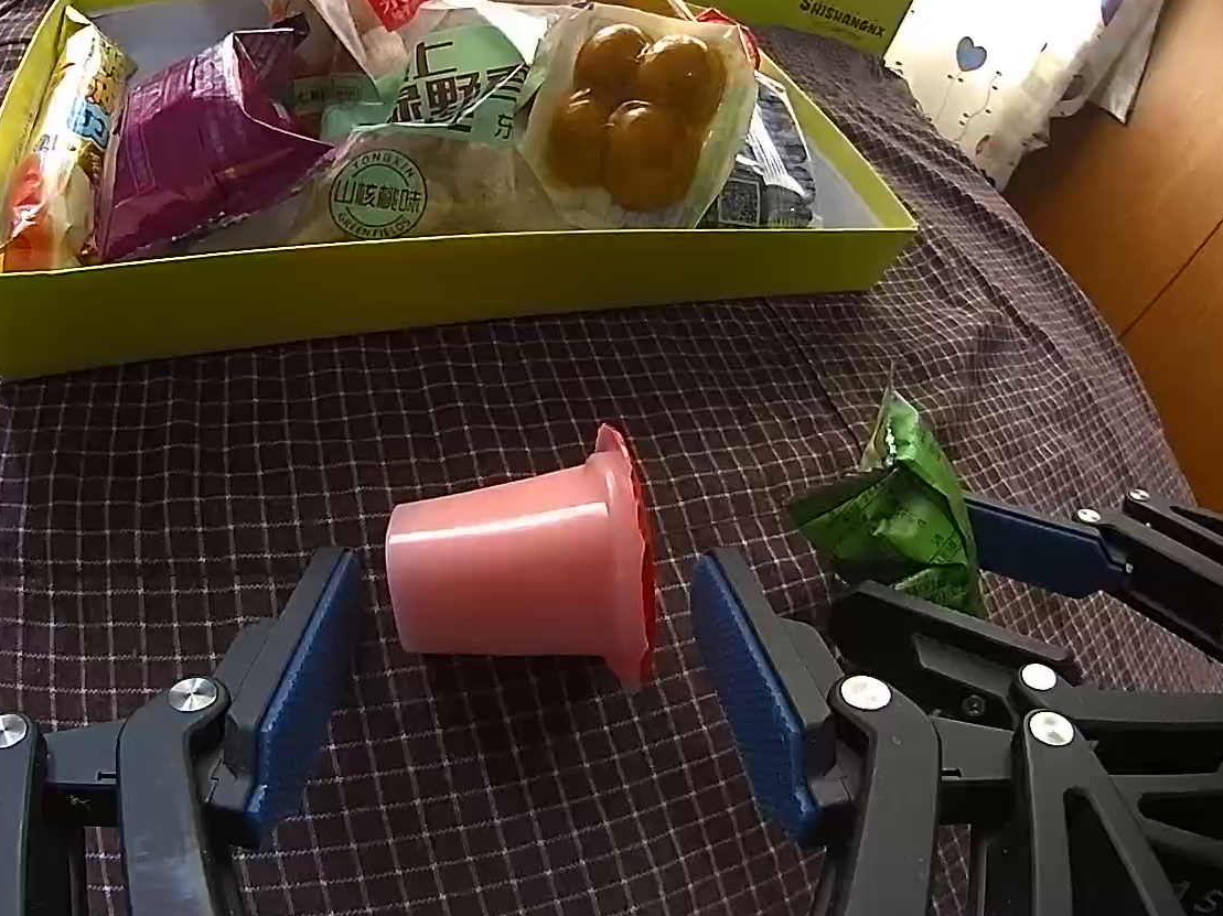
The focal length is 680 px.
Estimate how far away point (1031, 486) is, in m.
0.193
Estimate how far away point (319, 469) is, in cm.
13.3
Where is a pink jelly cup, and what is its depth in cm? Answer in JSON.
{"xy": [521, 569], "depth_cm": 10.2}
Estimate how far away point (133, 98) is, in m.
0.134
